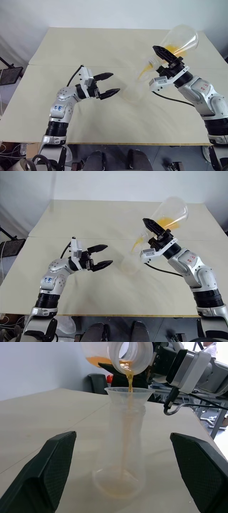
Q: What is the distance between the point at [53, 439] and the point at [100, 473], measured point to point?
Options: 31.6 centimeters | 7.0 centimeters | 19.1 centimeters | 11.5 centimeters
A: 19.1 centimeters
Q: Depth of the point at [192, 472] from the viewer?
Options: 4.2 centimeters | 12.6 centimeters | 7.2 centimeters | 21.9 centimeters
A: 7.2 centimeters
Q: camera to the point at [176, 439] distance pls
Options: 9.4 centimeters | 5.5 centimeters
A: 9.4 centimeters
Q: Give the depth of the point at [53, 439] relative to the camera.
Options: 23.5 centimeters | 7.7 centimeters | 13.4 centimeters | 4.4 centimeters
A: 7.7 centimeters
